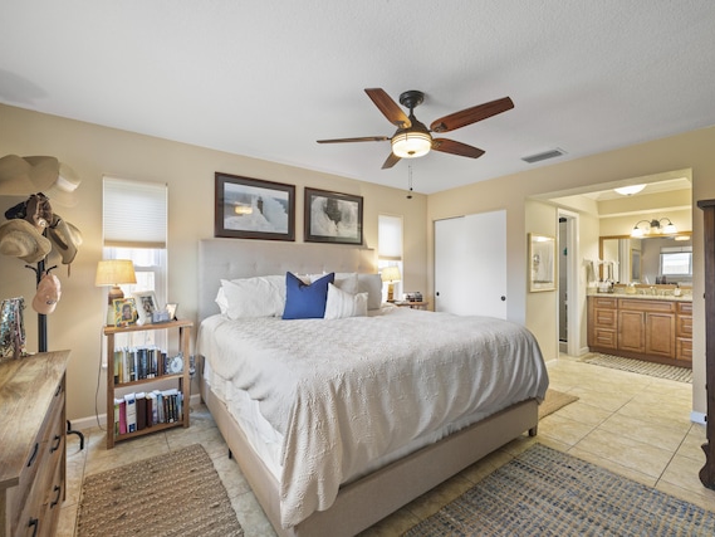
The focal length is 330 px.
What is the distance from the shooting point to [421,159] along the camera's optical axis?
3709 millimetres

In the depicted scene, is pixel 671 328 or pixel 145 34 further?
pixel 671 328

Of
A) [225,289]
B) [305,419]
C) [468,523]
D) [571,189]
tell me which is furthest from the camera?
[571,189]

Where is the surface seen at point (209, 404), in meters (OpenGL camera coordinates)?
(-1.28, -1.17, -2.82)

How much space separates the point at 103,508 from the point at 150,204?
7.68 ft

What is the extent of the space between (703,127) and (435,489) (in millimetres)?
3709

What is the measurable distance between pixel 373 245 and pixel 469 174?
1584 millimetres

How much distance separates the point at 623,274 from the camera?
545 centimetres

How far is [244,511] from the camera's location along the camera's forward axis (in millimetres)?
1802

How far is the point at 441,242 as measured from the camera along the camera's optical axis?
5237mm

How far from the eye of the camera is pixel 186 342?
2775 mm

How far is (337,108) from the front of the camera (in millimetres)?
2550

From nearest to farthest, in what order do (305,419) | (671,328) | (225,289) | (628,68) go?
(305,419)
(628,68)
(225,289)
(671,328)

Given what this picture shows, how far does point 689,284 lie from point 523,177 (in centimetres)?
319

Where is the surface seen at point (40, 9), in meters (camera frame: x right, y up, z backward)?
(-1.55, 1.26, -1.60)

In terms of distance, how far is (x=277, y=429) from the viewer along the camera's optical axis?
1429 mm

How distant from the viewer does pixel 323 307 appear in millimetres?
2942

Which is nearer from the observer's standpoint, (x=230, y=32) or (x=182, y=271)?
(x=230, y=32)

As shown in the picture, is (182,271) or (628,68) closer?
(628,68)

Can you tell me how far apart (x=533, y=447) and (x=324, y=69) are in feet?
9.89

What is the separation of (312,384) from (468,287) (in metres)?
3.92

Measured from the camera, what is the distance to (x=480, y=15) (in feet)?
5.35

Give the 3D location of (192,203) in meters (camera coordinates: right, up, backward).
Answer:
(-1.64, 0.65, -3.26)
